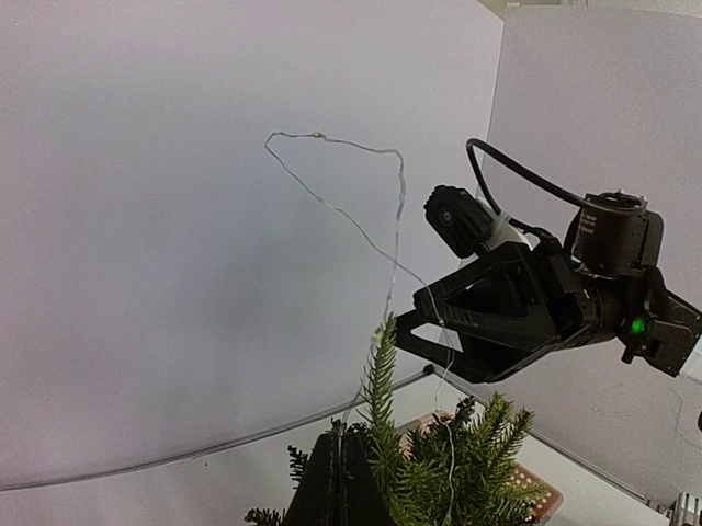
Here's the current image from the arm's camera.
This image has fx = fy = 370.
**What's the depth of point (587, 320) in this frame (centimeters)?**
about 18.3 cm

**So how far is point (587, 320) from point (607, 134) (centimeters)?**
about 63.0 cm

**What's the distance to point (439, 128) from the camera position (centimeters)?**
about 69.2 cm

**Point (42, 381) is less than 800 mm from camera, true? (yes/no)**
yes

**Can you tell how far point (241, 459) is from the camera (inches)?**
about 22.0 in

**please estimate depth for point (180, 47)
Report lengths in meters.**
about 0.369 m

